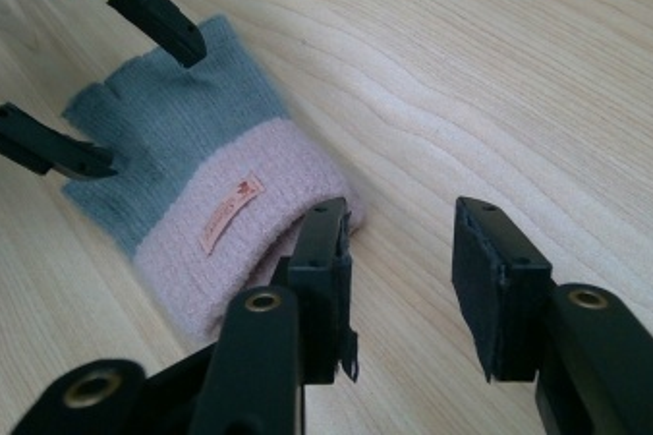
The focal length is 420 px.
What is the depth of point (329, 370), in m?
0.076
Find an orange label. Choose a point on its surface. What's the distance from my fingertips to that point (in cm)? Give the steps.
Where the fingertips would meet: pixel (399, 227), depth ≈ 11.2 cm
Orange label: pixel (248, 188), depth ≈ 15.4 cm
Forward = object depth - fingertip depth = 15.4 - 11.2 = 4.2 cm
Right of the fingertips ≈ -5.2 cm
Down from the fingertips ≈ -1.2 cm
Straight-line distance = sqrt(forward^2 + right^2 + down^2) = sqrt(4.2^2 + (-5.2)^2 + (-1.2)^2) = 6.8 cm
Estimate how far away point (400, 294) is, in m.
0.170
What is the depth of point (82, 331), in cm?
18.5
